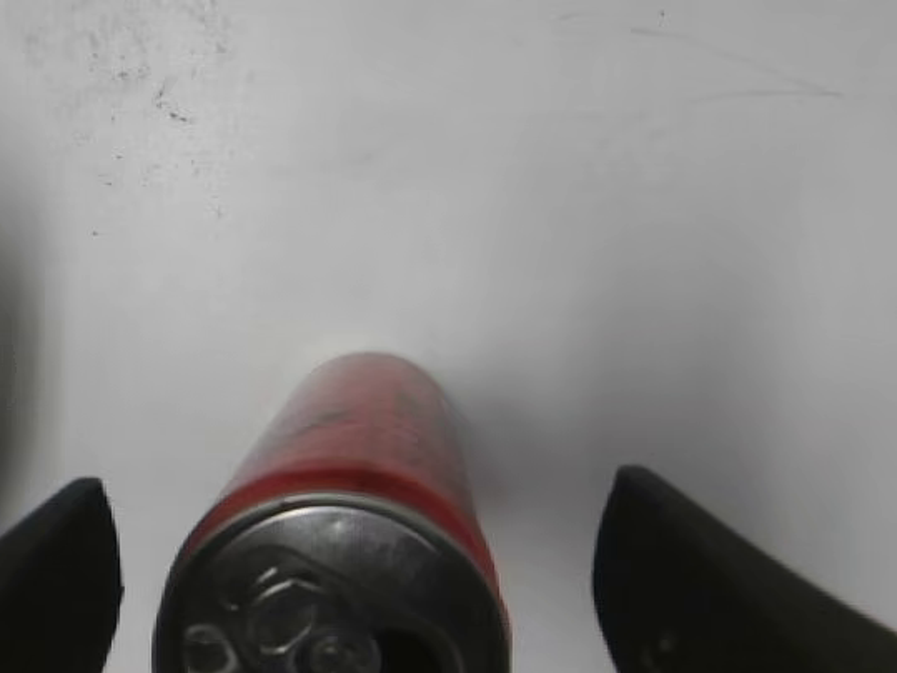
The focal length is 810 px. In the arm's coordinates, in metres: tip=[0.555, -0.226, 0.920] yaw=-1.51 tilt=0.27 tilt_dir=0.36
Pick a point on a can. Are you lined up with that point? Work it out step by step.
Can: at (333, 632)
Where the gripper would land: (360, 541)
Gap right in the picture: about -0.002 m
Gap up in the picture: about -0.008 m
Picture right, in the arm's axes = (cos(yaw), sin(yaw)) = (cos(-1.51), sin(-1.51)) = (0.061, -0.998)
Picture up, in the arm's axes = (-sin(yaw), cos(yaw)) = (0.998, 0.061)
Move = gap right * picture right + gap up * picture up = -0.002 * (0.061, -0.998) + (-0.008) * (0.998, 0.061) = (-0.008, 0.002) m
Target = tip + move = (0.555, -0.226) + (-0.008, 0.002) = (0.547, -0.224) m
Length of the move = sqrt((-0.008)^2 + 0.002^2) = 0.008 m
Lined up (within 0.02 m)? 0.008 < 0.02, so yes
